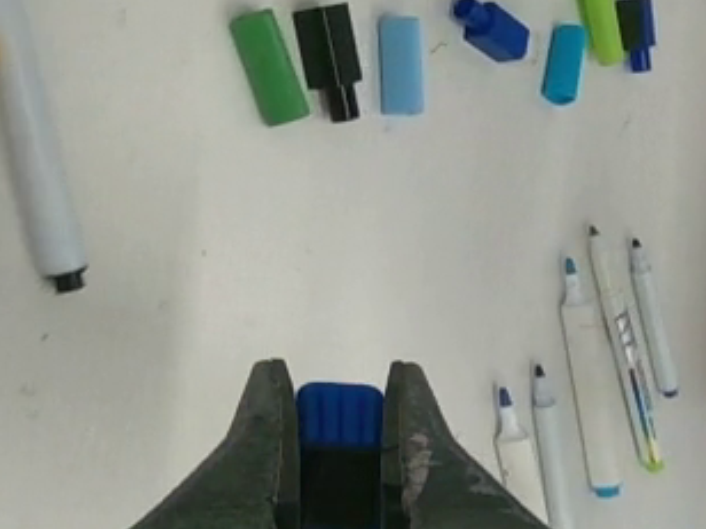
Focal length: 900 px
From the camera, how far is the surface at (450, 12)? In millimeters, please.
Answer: 308 millimeters
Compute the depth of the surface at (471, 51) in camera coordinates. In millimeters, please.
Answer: 318 millimeters
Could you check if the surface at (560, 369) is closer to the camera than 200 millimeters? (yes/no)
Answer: no
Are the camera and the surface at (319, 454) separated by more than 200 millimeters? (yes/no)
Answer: no
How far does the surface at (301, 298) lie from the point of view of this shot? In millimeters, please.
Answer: 262 millimeters
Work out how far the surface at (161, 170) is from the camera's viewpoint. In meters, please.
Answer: 0.226 meters
